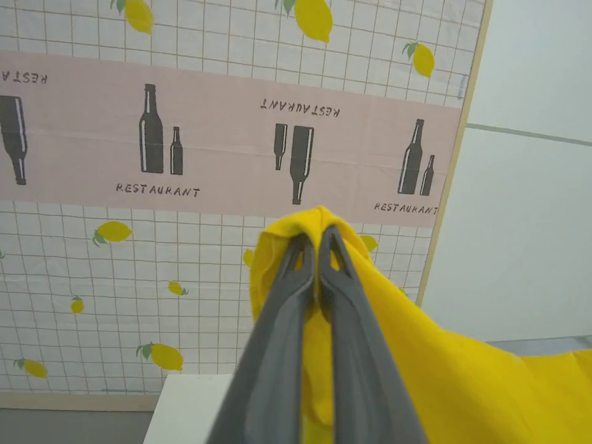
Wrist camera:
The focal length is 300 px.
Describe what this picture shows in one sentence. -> A gripper with dark fingers holds up a piece of yellow cloth in front of a backdrop printed with lemons, a grid and a pink band of bottles labelled RESTAURANT.
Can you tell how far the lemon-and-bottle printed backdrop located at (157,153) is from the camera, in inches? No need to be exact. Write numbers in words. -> Twenty-five inches
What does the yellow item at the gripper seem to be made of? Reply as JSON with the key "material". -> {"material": "fabric"}
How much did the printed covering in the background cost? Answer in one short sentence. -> The photo doesn't show what it cost, so I can't tell.
